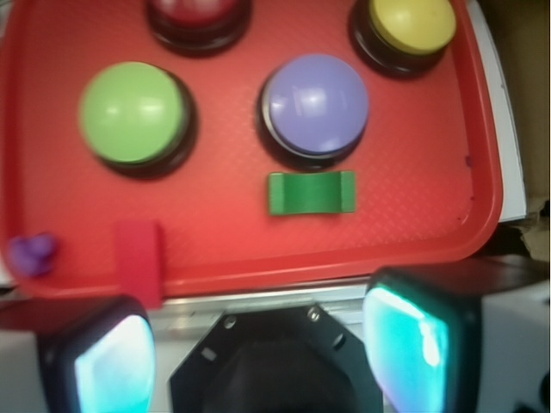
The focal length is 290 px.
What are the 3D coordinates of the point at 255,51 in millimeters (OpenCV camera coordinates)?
(-5, -131, 229)

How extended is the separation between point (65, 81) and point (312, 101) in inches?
7.90

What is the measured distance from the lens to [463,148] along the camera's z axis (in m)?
0.237

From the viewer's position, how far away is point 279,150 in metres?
0.210

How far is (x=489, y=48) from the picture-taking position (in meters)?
0.251

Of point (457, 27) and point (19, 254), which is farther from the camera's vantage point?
point (457, 27)

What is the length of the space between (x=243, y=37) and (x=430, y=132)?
17.7 centimetres

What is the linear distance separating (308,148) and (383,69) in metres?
0.106

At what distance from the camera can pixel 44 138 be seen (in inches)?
8.52

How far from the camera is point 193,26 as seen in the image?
20.1 cm

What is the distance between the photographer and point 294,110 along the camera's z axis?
0.642 ft

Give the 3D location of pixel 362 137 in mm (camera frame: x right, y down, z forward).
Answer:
(83, -60, 231)

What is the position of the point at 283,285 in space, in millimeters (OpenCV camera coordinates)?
(17, 56, 214)

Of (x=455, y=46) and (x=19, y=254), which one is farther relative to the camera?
(x=455, y=46)

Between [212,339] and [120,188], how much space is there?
13.3 cm

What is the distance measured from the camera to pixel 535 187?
245 mm

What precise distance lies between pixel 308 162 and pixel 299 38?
0.361 feet

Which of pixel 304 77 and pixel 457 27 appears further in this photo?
pixel 457 27

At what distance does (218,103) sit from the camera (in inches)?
8.86

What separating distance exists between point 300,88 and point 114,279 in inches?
7.67

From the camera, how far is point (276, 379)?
0.517ft
